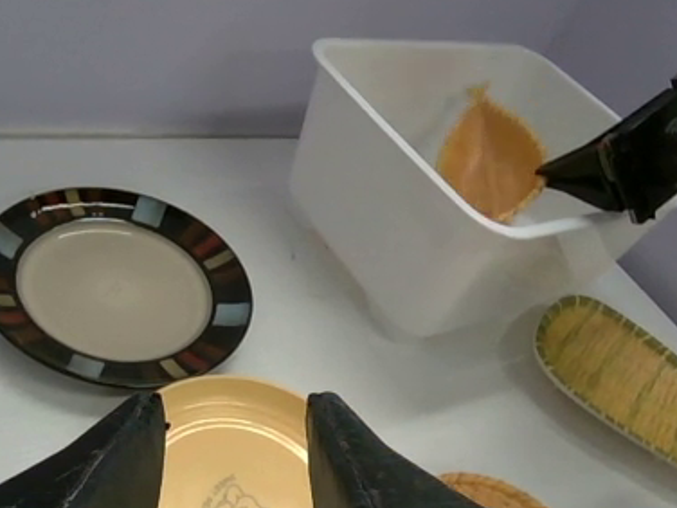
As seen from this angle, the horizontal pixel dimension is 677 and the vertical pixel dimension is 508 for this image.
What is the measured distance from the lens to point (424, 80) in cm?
77.4

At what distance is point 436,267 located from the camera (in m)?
0.58

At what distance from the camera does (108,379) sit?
1.555 ft

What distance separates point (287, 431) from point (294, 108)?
46.0cm

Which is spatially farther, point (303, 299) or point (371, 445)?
point (303, 299)

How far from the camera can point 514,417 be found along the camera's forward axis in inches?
25.28

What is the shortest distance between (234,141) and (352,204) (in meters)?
0.21

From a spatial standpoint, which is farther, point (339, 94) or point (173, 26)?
point (173, 26)

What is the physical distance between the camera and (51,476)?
90 millimetres

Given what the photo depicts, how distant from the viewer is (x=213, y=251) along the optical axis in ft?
2.02

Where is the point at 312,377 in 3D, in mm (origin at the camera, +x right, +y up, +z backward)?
(-22, -103, -582)

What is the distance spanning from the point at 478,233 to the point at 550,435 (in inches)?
8.72

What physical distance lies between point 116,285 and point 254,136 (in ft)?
1.12

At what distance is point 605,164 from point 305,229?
285 millimetres

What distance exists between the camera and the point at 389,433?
1.869 feet

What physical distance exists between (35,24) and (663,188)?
0.55 meters

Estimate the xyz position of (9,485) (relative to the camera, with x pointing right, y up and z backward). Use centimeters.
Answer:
(-4.4, -3.1, -8.8)

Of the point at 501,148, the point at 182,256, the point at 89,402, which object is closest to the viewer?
the point at 89,402

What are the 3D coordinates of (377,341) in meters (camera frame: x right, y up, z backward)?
(0.034, -0.080, -0.645)

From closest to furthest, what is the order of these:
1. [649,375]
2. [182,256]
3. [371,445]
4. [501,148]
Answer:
[371,445] < [182,256] < [501,148] < [649,375]

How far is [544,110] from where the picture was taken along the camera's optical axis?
2.794ft

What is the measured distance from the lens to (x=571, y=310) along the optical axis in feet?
2.45
